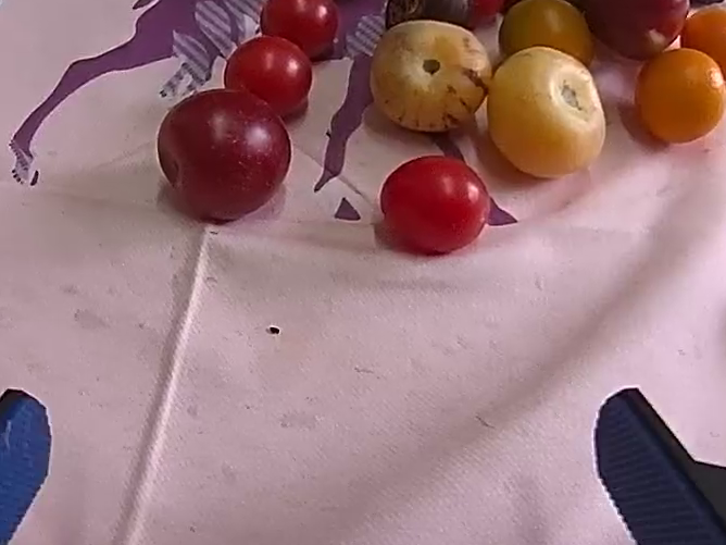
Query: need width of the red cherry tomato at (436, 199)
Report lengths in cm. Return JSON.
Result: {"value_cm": 3.1}
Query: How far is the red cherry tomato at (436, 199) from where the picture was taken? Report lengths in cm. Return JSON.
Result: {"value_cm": 18.5}
